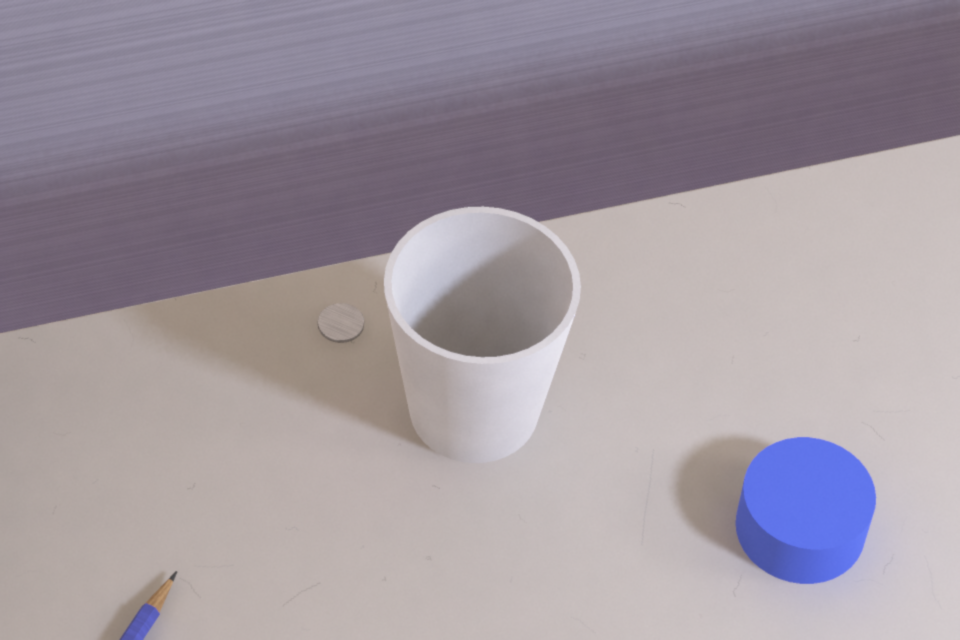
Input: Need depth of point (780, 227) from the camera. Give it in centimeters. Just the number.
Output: 112.9
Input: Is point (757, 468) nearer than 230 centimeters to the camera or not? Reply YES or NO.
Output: YES
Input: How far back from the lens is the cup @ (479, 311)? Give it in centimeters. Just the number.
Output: 105.6
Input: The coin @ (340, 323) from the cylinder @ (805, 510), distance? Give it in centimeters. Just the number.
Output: 21.6
